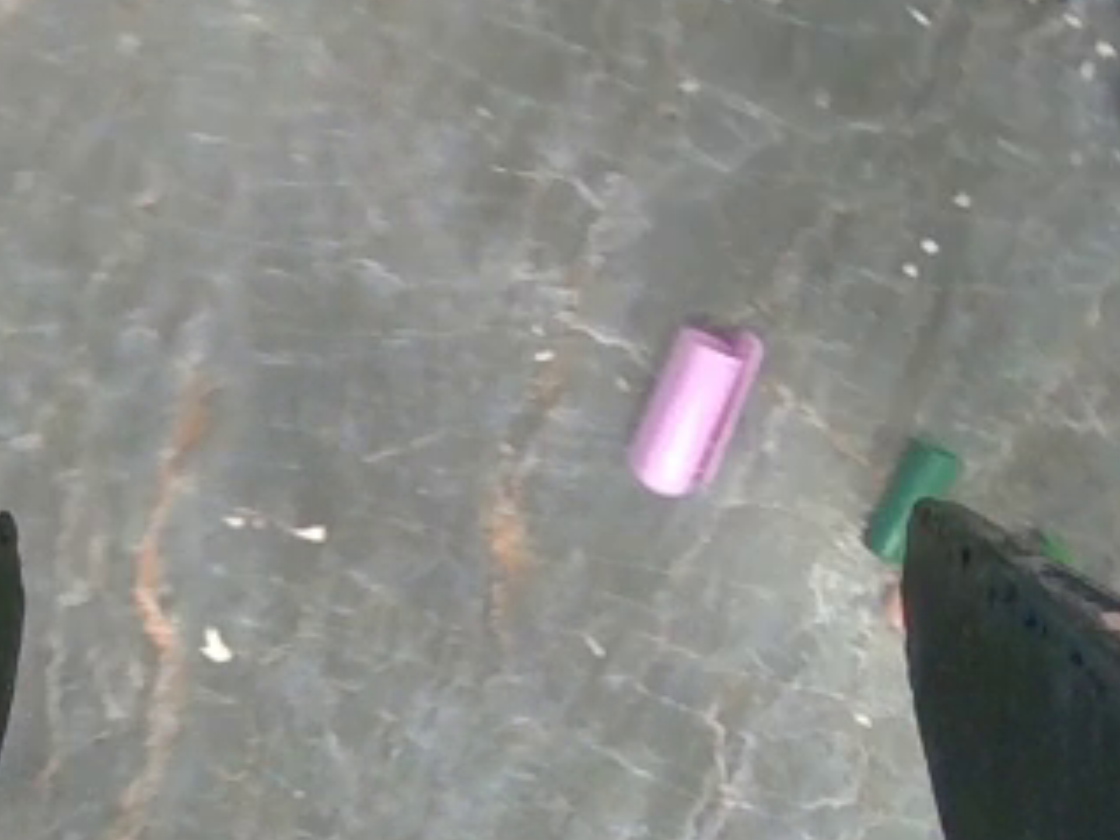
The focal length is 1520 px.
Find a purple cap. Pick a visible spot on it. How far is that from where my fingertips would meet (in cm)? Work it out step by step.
Where the fingertips would meet: pixel (455, 533), depth ≈ 14.9 cm
Purple cap: pixel (715, 358), depth ≈ 37.0 cm
Forward = object depth − fingertip depth = 37.0 − 14.9 = 22.1 cm
Right of the fingertips ≈ 6.1 cm
Down from the fingertips ≈ -1.5 cm
Straight-line distance = √(forward² + right² + down²) = √(22.1² + 6.1² + (-1.5)²) = 23.0 cm
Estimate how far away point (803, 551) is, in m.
0.387
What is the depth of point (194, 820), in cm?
44.8
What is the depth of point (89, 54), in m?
0.438
